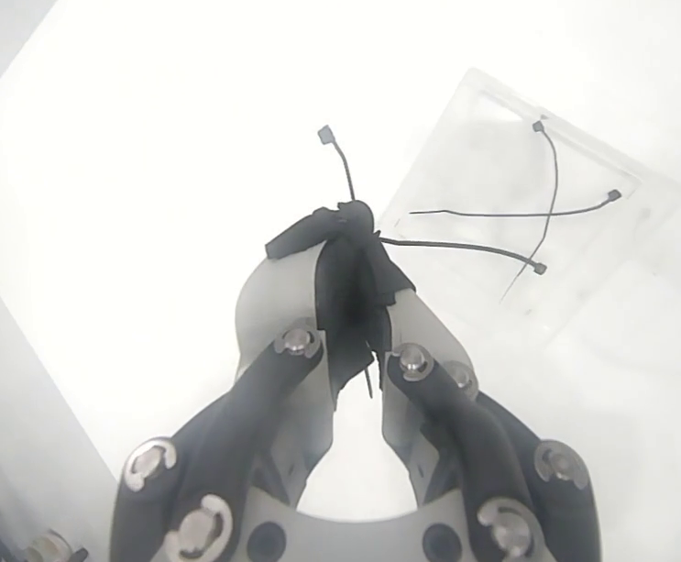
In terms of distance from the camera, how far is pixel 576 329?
21.2cm

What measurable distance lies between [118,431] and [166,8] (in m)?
0.346

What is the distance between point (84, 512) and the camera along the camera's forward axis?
1.883 m

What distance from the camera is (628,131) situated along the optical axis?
176 mm

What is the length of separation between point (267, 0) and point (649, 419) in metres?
0.309

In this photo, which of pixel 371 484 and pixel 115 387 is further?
pixel 115 387

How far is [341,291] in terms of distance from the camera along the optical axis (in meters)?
0.121

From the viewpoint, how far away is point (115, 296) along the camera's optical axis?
341 millimetres

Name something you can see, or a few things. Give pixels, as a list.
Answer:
- clear tray (618, 161)
- black zip tie (346, 169)

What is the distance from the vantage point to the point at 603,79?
6.84 inches

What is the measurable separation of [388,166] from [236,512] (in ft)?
0.632

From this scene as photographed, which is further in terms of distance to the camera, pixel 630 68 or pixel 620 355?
pixel 620 355

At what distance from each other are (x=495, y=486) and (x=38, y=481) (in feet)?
8.092

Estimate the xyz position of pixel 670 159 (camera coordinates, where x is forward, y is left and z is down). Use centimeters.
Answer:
(17.3, -14.9, -5.5)

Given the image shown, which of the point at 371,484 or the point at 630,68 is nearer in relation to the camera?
the point at 630,68

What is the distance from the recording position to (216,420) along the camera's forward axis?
82 mm

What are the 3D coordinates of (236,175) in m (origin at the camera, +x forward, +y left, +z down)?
(0.265, 0.067, -0.070)

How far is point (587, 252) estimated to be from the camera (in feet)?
0.649
